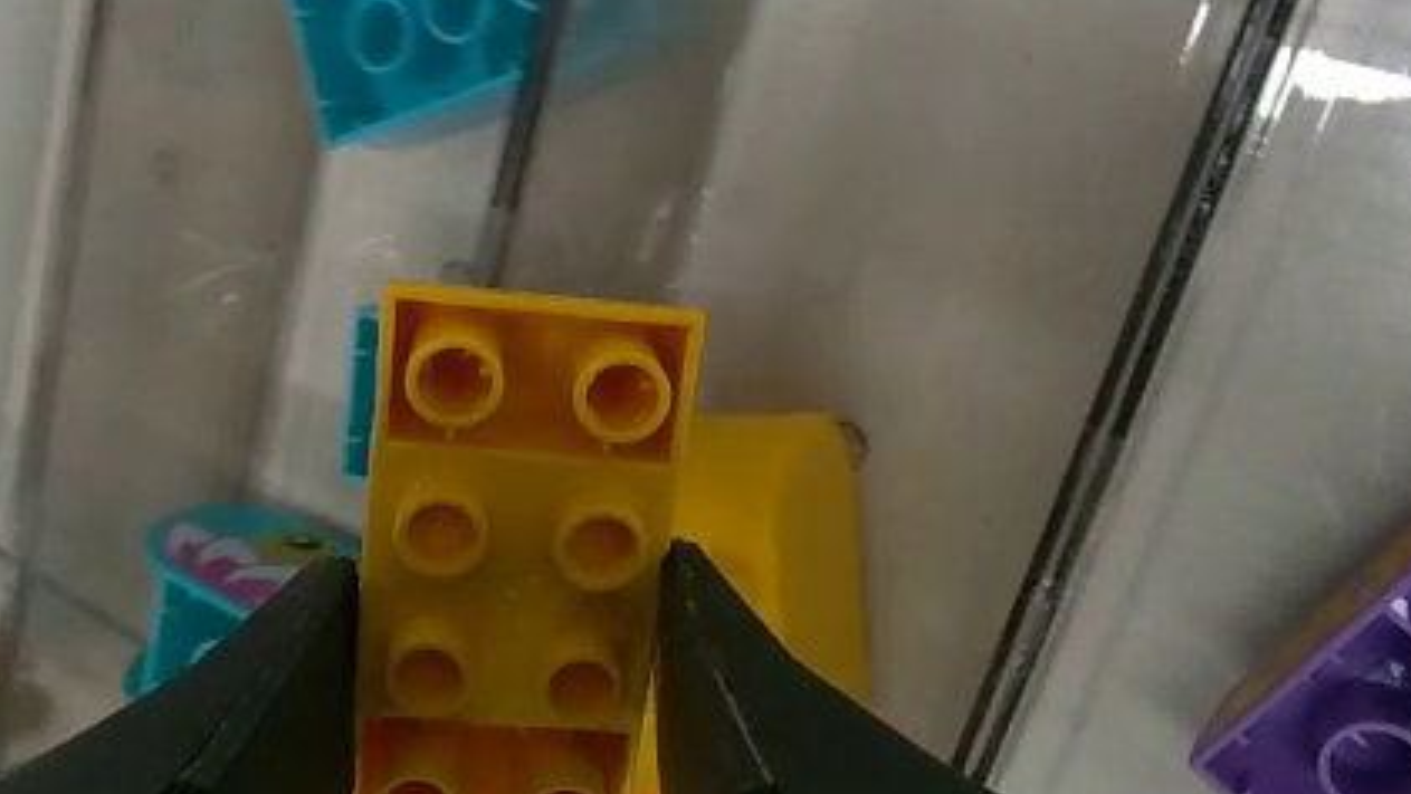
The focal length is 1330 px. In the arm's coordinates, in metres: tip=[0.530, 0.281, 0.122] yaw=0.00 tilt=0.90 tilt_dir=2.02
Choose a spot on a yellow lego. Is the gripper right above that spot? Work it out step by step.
Yellow lego: pixel (531, 430)
Where the gripper would land: (510, 575)
Offset right in the picture ~ 0.009 m
Offset up in the picture ~ 0.018 m
Picture right, in the arm's axes = (cos(yaw), sin(yaw)) = (cos(0.00), sin(0.00)) = (1.000, 0.000)
Picture up, in the arm's axes = (-sin(yaw), cos(yaw)) = (0.000, 1.000)
Move = offset right * picture right + offset up * picture up = 0.009 * (1.000, 0.000) + 0.018 * (0.000, 1.000) = (0.009, 0.018) m
Goal = tip + move = (0.530, 0.281) + (0.009, 0.018) = (0.539, 0.299) m
Length of the move = sqrt(0.009**2 + 0.018**2) = 0.02012 m
Lined up (within 0.02 m)? 0.02012 >= 0.02, so no
